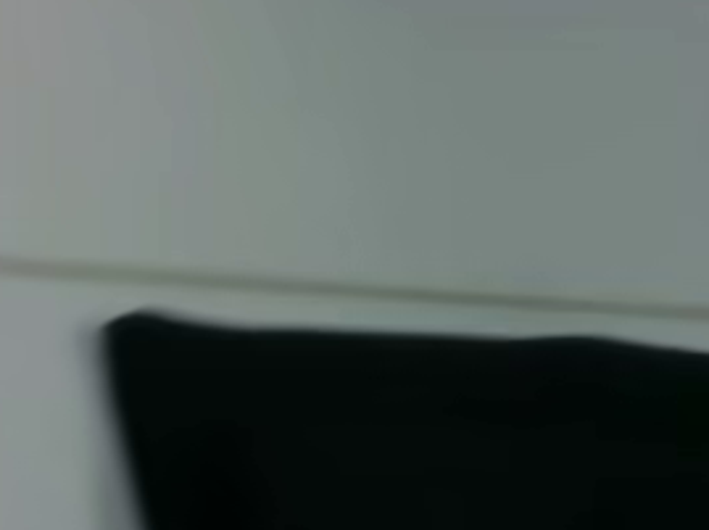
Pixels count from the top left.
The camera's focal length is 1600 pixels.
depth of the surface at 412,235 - 39.0 centimetres
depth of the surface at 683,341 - 40.4 centimetres
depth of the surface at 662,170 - 45.4 centimetres
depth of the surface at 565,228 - 41.7 centimetres
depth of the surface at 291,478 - 31.5 centimetres
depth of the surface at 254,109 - 40.2 centimetres
